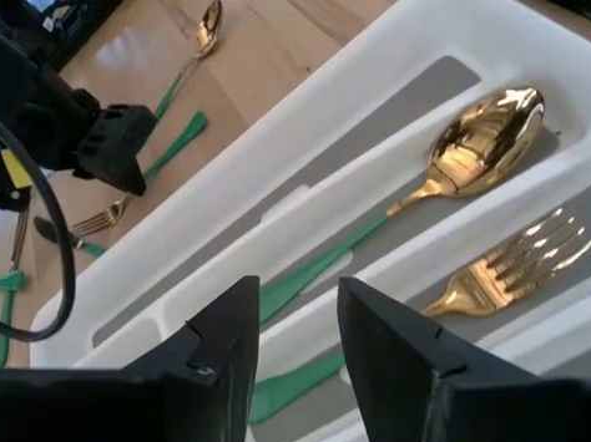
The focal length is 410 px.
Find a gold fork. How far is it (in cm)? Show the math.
Pixel: (505, 275)
Endpoints: (491, 249), (521, 298)
Size in the image = sqrt((521 - 491)^2 + (298 - 249)^2) = 57 px
Actual size ≈ 2.6 cm
Distance from the camera = focal length * actual size / size in the image = 410 * 2.6 / 57 = 18.7 cm
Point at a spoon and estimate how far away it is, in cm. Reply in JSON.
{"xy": [210, 26], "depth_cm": 40.7}
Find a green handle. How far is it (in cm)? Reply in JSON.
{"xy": [276, 392], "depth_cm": 23.6}
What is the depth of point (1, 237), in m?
0.507
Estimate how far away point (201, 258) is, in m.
0.293
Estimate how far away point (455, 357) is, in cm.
6.2
